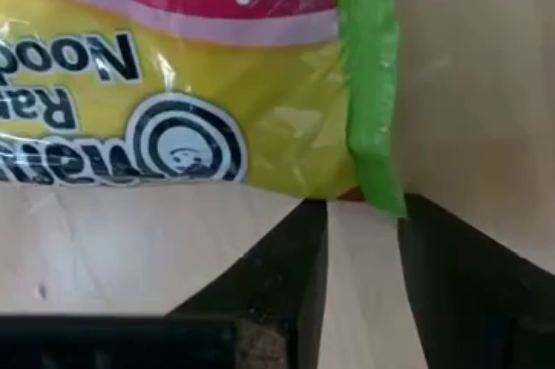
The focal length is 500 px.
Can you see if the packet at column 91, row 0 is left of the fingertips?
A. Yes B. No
A. Yes
